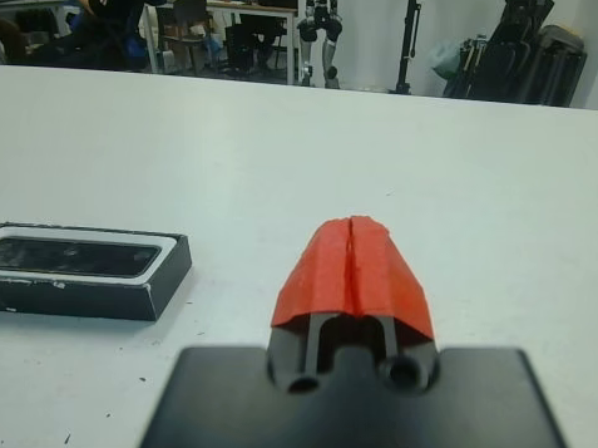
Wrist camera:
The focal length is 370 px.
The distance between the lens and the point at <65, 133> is 41.4 centimetres.
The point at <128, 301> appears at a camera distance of 18.1 centimetres.
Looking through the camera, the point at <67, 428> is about 14.0 centimetres away.
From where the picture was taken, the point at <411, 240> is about 24.8 centimetres away.
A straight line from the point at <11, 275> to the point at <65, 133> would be 27.5 centimetres long.
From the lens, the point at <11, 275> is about 18.4 centimetres away.
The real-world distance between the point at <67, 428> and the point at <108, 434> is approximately 1.6 centimetres.
